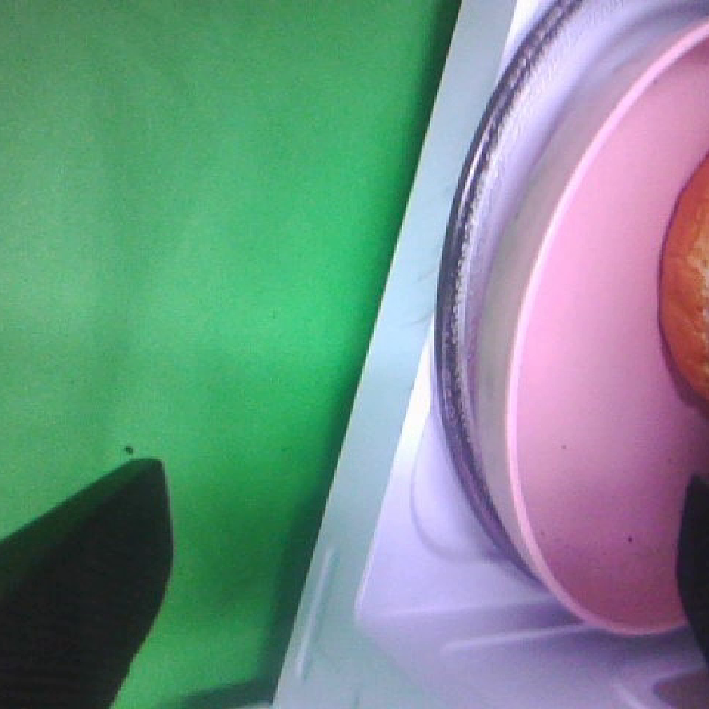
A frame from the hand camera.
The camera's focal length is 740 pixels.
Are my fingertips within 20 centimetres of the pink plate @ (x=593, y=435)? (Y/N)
Y
